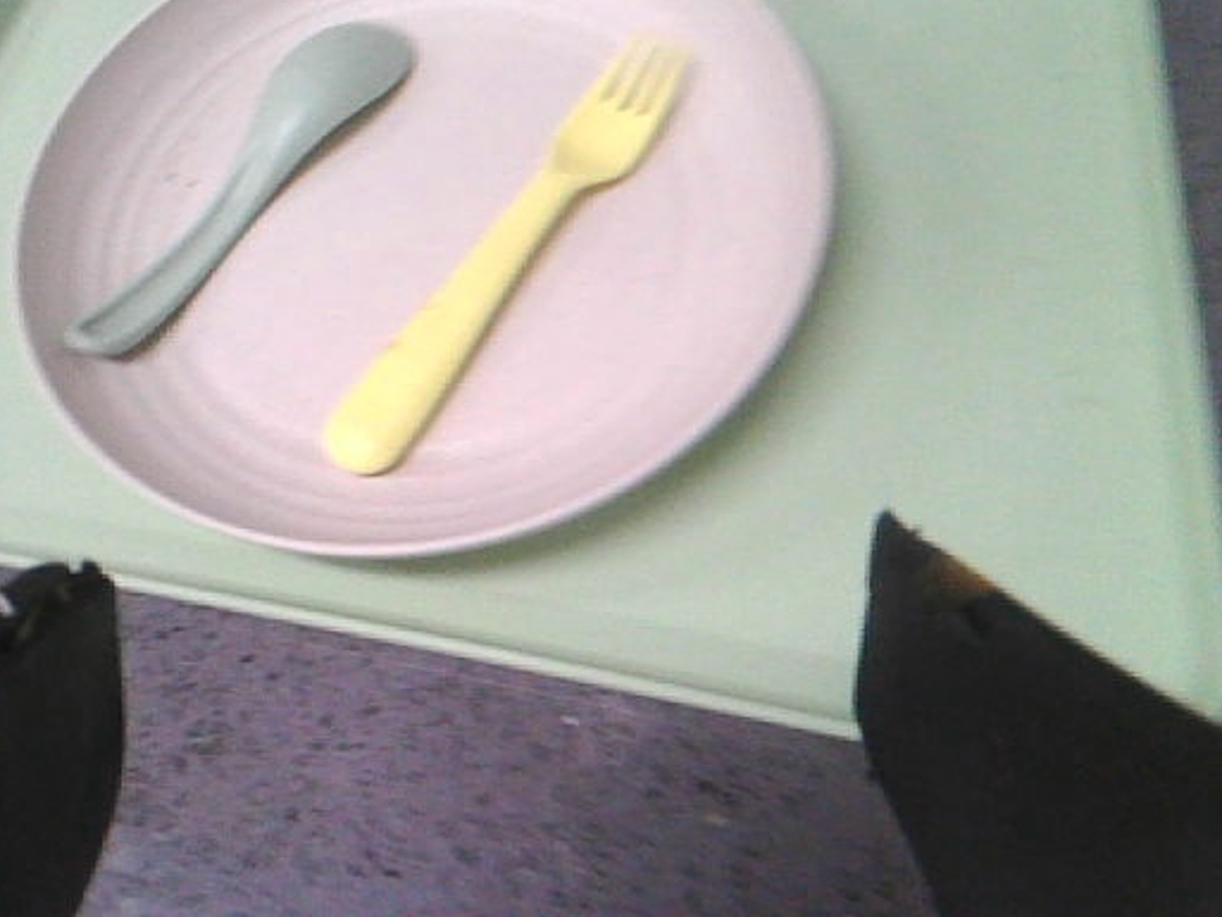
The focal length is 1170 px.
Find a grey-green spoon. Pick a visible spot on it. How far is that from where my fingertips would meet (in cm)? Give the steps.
Where the fingertips would meet: pixel (486, 639), depth ≈ 11.7 cm
Grey-green spoon: pixel (346, 70), depth ≈ 36.1 cm
Forward = object depth − fingertip depth = 36.1 − 11.7 = 24.4 cm
Right of the fingertips ≈ -3.7 cm
Down from the fingertips ≈ -10.8 cm
Distance = √(forward² + right² + down²) = √(24.4² + (-3.7)² + (-10.8)²) = 26.9 cm
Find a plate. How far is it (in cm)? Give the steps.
Pixel: (658, 308)
Edges: (21, 305), (827, 144)
Size in the image = √((827 − 21)² + (305 − 144)²) = 822 px
True size ≈ 21.7 cm
Depth = focal length × true size ÷ size in the image = 1170 × 21.7 ÷ 822 = 30.9 cm
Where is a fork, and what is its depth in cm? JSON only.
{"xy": [611, 129], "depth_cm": 34.2}
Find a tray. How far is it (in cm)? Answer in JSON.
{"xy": [992, 375], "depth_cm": 28.7}
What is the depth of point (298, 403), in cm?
31.6
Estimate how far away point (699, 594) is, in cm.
27.2
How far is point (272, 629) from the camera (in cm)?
28.9
